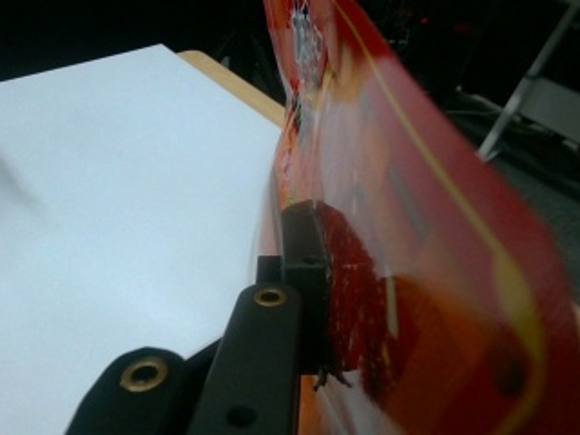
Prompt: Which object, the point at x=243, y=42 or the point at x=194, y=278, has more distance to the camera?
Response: The point at x=243, y=42.

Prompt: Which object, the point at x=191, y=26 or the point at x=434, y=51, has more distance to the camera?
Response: The point at x=434, y=51.

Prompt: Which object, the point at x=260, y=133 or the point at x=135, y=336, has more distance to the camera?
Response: The point at x=260, y=133.

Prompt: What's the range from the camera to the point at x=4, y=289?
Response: 13.8 in.

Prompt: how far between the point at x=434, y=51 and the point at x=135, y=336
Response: 85.2 in.

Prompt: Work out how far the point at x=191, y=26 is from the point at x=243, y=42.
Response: 9.4 in.

